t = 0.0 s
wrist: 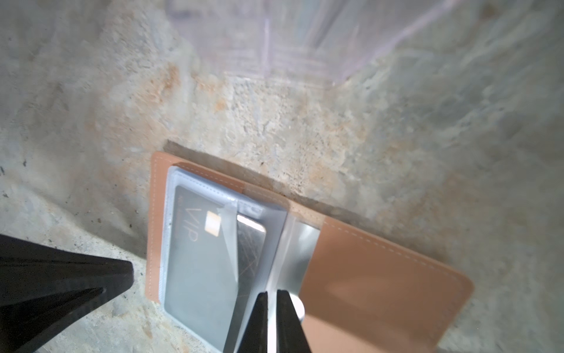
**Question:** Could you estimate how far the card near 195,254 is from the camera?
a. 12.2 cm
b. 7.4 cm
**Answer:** a. 12.2 cm

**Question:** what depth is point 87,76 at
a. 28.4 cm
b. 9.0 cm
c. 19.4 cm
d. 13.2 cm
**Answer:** d. 13.2 cm

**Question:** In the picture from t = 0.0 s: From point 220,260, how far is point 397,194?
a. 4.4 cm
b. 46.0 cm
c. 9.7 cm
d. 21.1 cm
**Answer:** c. 9.7 cm

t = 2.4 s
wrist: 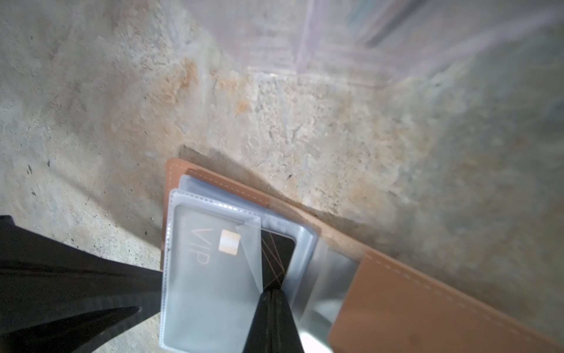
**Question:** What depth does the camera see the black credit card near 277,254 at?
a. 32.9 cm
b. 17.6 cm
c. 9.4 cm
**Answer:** c. 9.4 cm

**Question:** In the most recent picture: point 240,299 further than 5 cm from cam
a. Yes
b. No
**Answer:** a. Yes

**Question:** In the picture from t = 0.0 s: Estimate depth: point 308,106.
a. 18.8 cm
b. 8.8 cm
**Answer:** b. 8.8 cm

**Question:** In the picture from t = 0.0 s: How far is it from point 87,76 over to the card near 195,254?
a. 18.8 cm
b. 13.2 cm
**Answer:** b. 13.2 cm

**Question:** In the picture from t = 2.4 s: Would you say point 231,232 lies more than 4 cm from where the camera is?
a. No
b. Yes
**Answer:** b. Yes

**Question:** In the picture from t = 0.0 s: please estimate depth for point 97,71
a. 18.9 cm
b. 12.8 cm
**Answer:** b. 12.8 cm

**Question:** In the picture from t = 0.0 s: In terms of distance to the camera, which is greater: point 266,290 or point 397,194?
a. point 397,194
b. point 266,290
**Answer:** b. point 266,290

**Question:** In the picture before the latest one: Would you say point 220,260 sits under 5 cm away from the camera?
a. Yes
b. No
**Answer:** b. No

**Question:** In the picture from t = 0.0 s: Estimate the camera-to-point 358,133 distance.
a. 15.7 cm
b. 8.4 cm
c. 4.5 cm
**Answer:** b. 8.4 cm

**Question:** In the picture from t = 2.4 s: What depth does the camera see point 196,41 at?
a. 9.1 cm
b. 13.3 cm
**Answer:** a. 9.1 cm

